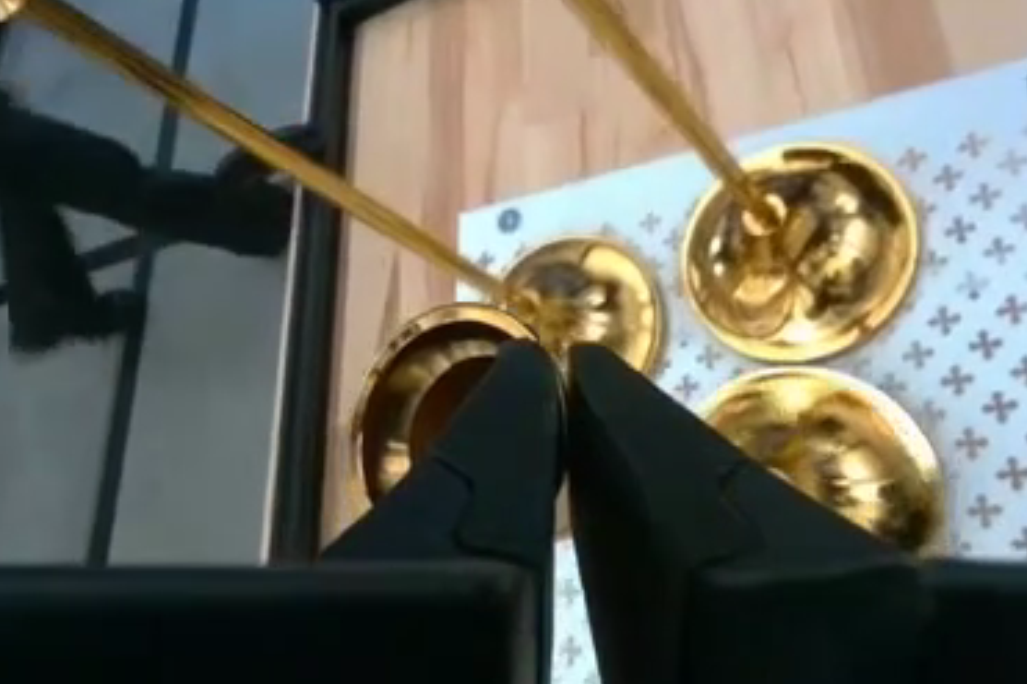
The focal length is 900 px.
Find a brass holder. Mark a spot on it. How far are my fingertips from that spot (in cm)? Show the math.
Where the fingertips would meet: pixel (562, 390), depth ~ 11.0 cm
Brass holder: pixel (826, 433), depth ~ 24.0 cm
Ahead = object depth - fingertip depth = 24.0 - 11.0 = 13.0 cm
Right of the fingertips ~ 8.3 cm
Down from the fingertips ~ 3.4 cm
Straight-line distance = sqrt(ahead**2 + right**2 + down**2) = sqrt(13.0**2 + 8.3**2 + 3.4**2) = 15.8 cm
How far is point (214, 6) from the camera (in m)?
2.519
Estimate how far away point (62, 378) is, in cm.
223.6
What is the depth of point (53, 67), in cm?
293.4
